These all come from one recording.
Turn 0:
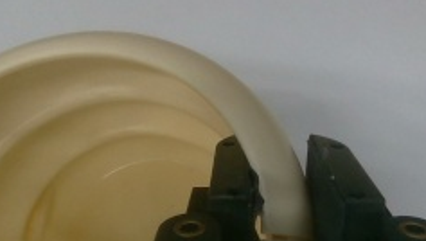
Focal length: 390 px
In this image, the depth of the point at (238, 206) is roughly 3 in.
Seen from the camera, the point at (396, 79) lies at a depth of 8 in.
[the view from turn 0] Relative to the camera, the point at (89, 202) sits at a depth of 6 in.
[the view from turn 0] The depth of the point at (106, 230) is 6 in.
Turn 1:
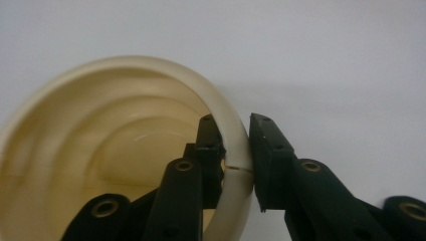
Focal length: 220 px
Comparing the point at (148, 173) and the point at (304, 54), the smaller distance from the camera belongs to the point at (148, 173).
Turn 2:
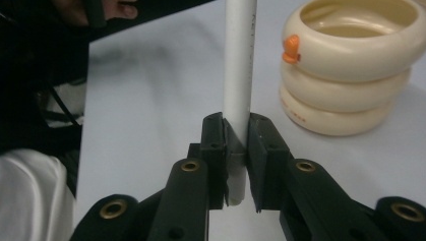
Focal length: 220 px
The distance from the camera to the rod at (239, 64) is 3 in.
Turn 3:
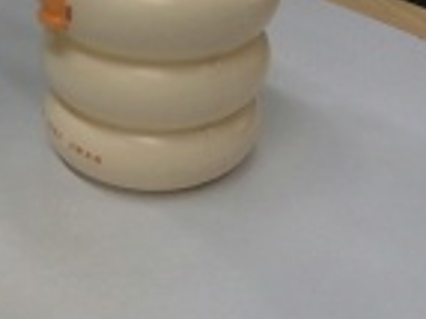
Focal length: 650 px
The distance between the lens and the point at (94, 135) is 11 in.
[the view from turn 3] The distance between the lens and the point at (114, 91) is 10 in.
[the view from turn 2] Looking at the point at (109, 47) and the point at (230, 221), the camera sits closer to the point at (230, 221).
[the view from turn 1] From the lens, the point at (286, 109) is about 8 in away.
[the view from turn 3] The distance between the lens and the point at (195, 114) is 10 in.
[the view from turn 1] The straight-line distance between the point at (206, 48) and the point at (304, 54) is 4 in.
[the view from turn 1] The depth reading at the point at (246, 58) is 9 in.
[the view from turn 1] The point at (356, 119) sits 8 in from the camera.
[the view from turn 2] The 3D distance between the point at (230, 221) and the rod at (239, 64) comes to 6 in.
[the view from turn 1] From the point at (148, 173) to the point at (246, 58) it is 5 in.
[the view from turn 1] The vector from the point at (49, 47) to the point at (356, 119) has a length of 12 in.
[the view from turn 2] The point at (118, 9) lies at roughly 13 in from the camera.
